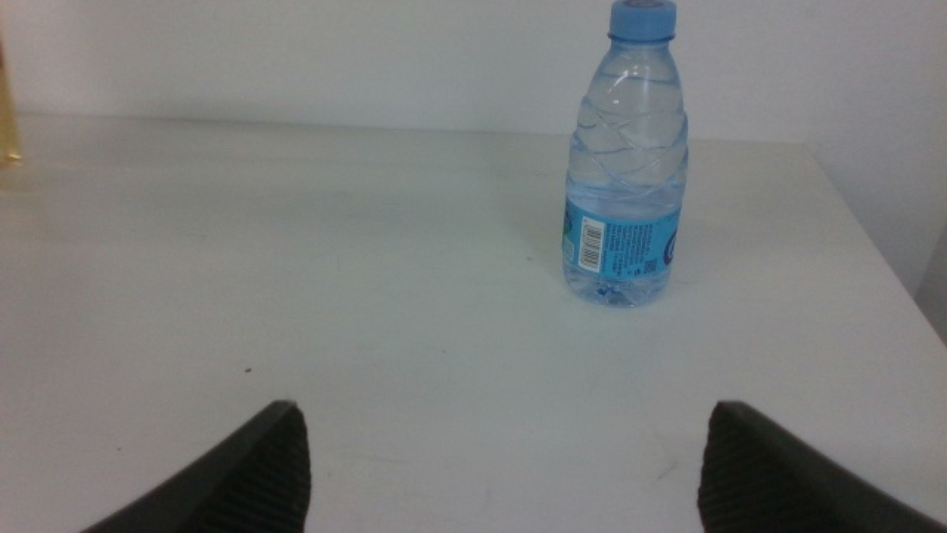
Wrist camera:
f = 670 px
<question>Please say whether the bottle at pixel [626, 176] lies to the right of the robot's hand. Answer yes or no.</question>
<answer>yes</answer>
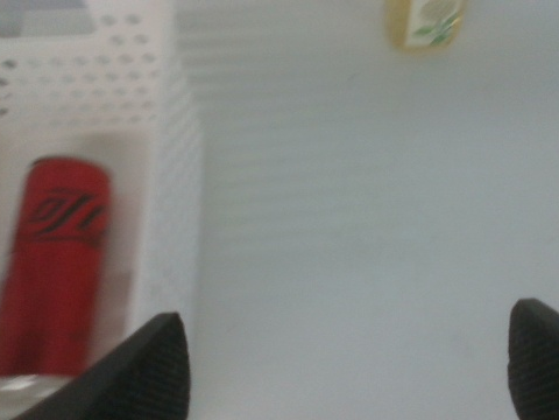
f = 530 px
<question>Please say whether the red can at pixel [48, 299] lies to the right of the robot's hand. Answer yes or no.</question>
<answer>no</answer>
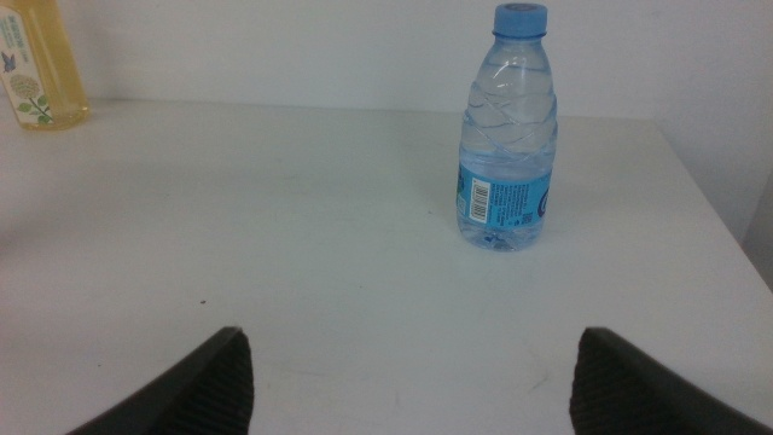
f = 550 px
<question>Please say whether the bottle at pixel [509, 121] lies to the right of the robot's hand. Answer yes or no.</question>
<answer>yes</answer>
